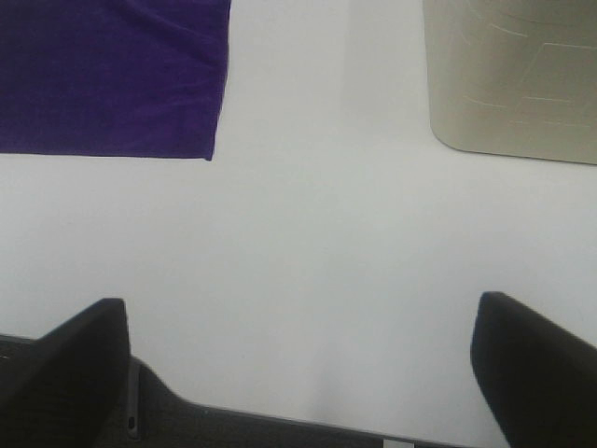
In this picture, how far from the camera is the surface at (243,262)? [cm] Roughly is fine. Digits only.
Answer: 38
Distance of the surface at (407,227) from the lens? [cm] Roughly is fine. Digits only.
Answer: 40
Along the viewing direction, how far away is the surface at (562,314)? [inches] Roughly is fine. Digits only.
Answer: 14
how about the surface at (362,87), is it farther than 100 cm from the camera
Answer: No.
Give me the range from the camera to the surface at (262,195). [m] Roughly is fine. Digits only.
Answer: 0.41
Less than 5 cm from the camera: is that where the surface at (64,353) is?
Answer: No.
